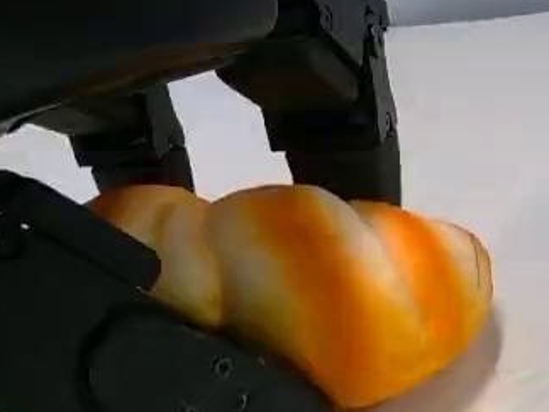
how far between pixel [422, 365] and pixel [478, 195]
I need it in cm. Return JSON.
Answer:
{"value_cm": 10.3}
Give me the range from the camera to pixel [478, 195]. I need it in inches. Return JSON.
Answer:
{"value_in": 8.6}
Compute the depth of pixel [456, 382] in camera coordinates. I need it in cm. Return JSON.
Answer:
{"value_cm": 14.5}
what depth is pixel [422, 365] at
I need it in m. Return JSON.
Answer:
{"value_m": 0.130}
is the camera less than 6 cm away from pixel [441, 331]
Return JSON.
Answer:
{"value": false}
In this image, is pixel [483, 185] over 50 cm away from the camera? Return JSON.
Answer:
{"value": false}
